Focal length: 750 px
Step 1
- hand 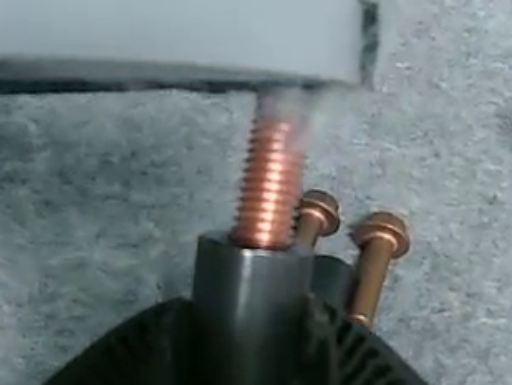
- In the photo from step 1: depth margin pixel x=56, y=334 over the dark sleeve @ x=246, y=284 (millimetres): 128
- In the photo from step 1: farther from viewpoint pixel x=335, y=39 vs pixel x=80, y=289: pixel x=80, y=289
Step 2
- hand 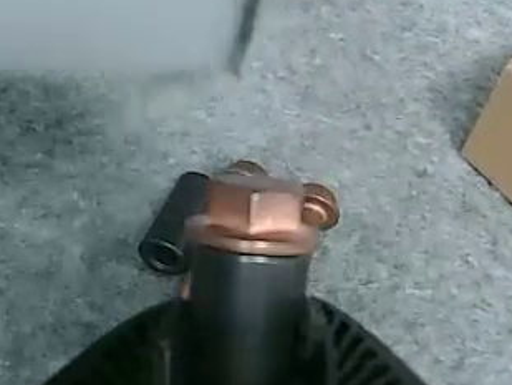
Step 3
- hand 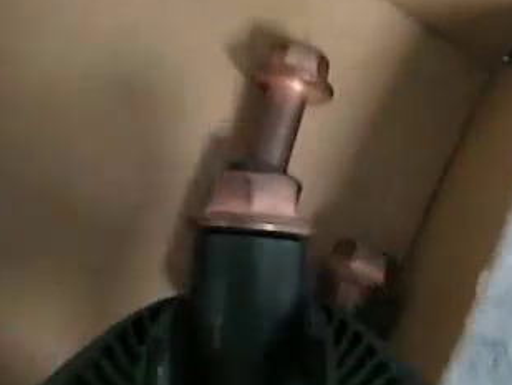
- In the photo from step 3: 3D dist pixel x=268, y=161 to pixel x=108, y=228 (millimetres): 41
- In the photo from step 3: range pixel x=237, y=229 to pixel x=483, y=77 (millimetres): 103
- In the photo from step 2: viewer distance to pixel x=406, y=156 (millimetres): 307
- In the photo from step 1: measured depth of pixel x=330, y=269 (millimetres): 252
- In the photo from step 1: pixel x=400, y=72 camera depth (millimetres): 352
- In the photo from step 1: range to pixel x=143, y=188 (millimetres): 285
